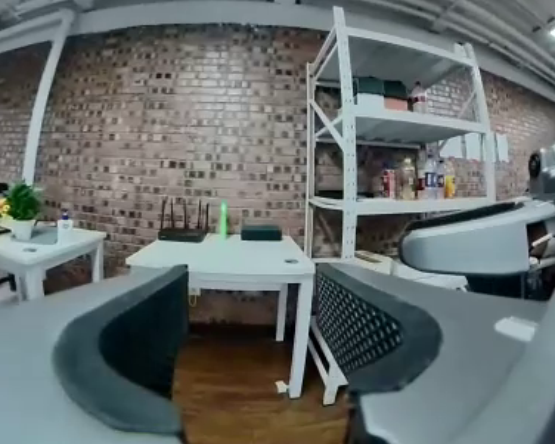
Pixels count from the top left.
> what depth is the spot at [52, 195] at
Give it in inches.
48.9 inches
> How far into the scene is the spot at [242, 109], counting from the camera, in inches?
53.1 inches
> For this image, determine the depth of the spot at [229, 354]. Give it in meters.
1.380 meters
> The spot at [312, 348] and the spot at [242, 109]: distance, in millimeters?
1583 millimeters
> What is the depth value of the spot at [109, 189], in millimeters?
1306 millimeters
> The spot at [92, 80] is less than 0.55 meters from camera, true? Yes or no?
no
